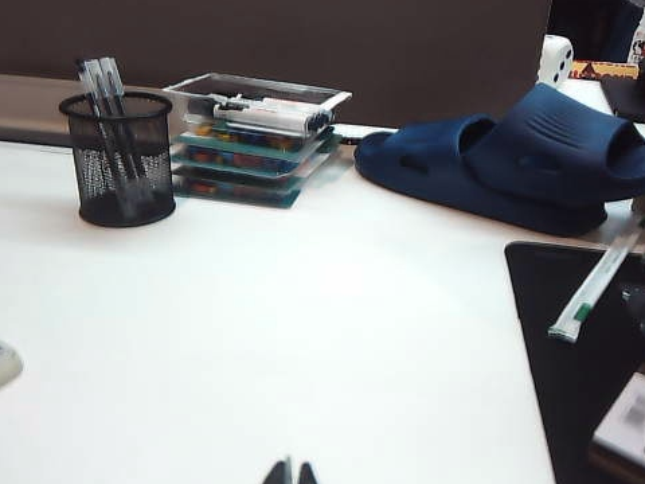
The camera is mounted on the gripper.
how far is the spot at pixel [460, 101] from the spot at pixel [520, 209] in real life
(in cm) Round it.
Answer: 22 cm
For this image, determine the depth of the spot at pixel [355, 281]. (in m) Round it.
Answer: 0.47 m
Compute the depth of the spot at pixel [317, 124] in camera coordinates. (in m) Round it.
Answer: 0.62 m
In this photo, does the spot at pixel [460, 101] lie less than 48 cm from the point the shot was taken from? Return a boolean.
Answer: false
